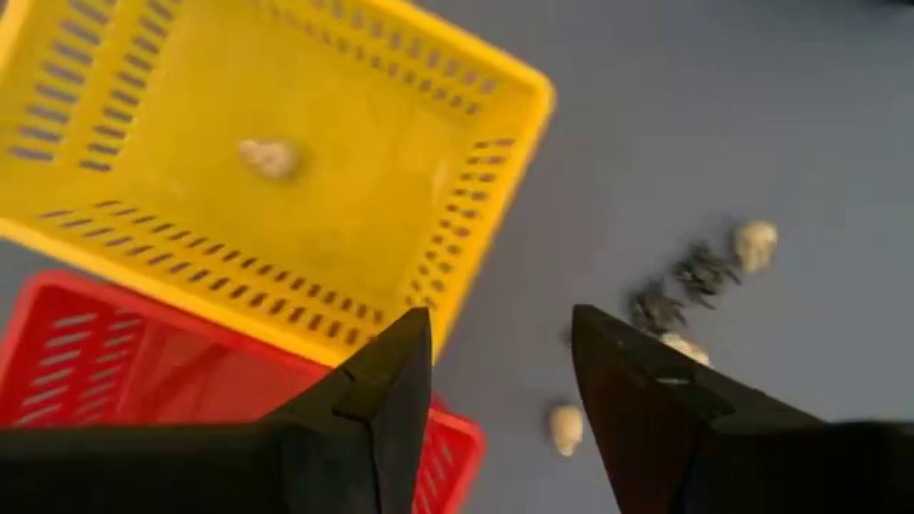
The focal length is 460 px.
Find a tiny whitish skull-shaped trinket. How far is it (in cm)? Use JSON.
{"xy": [757, 234], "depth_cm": 21.4}
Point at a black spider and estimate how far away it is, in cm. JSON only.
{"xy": [703, 271], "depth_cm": 22.7}
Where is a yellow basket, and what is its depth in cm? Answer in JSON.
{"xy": [144, 80], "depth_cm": 17.8}
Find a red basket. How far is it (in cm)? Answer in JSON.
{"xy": [112, 359], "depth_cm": 18.4}
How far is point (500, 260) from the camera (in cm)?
21.6
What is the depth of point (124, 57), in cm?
16.6
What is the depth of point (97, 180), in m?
0.175
